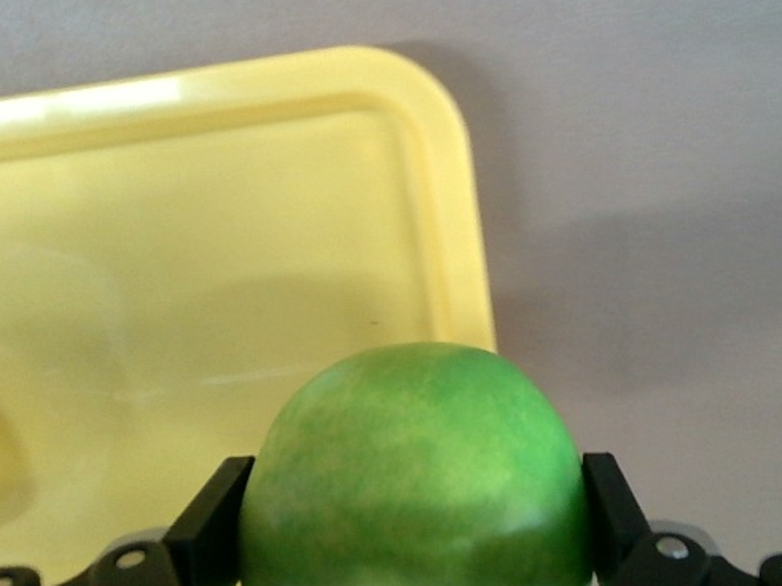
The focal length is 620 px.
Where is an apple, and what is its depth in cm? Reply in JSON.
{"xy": [416, 488], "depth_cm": 11.7}
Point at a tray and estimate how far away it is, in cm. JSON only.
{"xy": [175, 244], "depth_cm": 24.3}
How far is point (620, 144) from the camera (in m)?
0.232
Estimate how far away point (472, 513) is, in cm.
11.6
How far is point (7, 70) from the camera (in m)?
0.222
